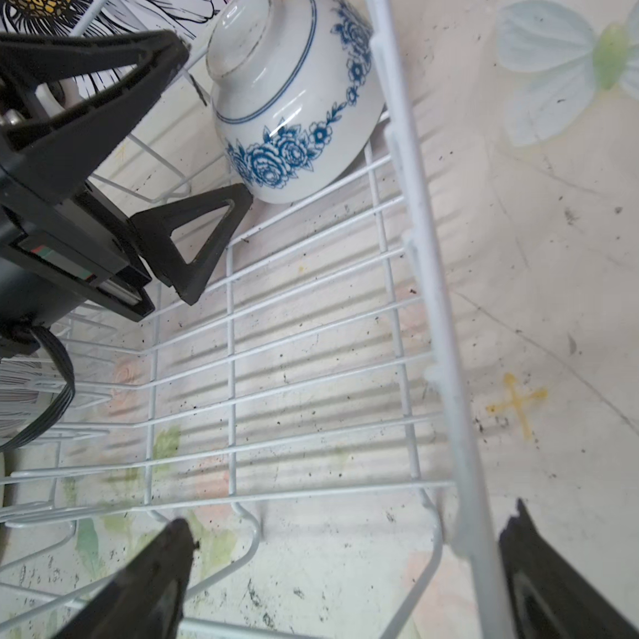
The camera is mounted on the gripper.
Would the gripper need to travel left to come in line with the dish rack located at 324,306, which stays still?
yes
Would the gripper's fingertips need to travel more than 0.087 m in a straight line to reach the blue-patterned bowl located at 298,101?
yes
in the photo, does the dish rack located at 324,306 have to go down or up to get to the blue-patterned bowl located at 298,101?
up
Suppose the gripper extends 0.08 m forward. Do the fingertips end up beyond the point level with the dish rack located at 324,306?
no
